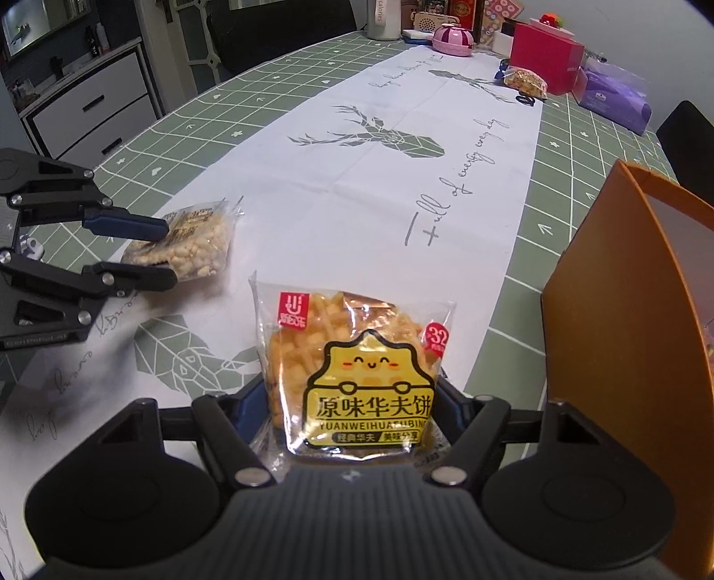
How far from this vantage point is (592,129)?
381 mm

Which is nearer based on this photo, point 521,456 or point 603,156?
point 521,456

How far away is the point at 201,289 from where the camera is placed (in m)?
0.219

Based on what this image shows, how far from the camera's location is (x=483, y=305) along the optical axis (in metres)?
0.207

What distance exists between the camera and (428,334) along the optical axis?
14.1cm

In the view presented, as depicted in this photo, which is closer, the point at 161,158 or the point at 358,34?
the point at 161,158

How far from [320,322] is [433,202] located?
17.5cm

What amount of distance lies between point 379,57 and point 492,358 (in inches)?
23.65

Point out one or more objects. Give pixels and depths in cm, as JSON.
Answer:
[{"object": "orange cardboard box", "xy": [625, 339], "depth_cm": 10.4}, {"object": "yellow-labelled waffle packet", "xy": [353, 362], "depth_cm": 12.8}]

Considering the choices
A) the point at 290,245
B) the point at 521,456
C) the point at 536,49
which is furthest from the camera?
the point at 536,49

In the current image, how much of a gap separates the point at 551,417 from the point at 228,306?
0.638 ft

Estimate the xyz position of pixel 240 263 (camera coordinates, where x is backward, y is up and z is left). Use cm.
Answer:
(-23.0, 2.6, 8.1)

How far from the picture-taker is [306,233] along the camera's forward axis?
0.245 m

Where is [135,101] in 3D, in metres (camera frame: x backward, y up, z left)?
(-1.322, 1.117, 1.215)

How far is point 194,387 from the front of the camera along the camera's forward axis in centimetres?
17.9

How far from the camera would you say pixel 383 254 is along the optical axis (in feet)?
0.760

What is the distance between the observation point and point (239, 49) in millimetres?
534

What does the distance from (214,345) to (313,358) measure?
0.097 m
